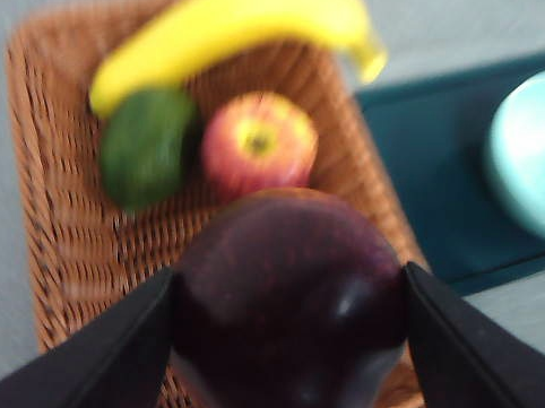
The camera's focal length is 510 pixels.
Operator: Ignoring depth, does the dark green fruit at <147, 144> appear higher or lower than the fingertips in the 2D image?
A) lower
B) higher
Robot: B
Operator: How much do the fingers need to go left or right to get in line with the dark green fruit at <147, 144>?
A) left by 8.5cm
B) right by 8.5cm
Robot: A
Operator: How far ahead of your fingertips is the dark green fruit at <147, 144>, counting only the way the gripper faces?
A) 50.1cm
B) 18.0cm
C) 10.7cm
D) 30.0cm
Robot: B
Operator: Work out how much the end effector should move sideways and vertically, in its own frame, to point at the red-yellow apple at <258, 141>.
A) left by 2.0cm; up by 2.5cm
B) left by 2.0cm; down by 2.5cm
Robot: B
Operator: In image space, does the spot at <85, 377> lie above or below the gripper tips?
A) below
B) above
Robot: A
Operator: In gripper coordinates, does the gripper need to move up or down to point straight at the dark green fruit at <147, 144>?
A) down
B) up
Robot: A
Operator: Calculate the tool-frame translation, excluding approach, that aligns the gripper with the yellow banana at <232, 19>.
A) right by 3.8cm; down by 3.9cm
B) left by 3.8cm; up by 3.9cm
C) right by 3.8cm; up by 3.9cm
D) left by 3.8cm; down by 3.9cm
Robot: B
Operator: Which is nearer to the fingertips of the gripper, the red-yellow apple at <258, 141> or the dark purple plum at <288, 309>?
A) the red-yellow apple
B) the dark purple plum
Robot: B
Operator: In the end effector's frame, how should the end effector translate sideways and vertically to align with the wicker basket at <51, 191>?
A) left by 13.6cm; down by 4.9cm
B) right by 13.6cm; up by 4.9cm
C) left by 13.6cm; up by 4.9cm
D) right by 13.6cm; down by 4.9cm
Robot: A
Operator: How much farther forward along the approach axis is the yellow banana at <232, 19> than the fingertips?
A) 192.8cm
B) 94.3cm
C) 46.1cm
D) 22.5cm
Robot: D
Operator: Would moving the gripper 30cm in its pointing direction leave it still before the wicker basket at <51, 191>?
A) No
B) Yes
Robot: A
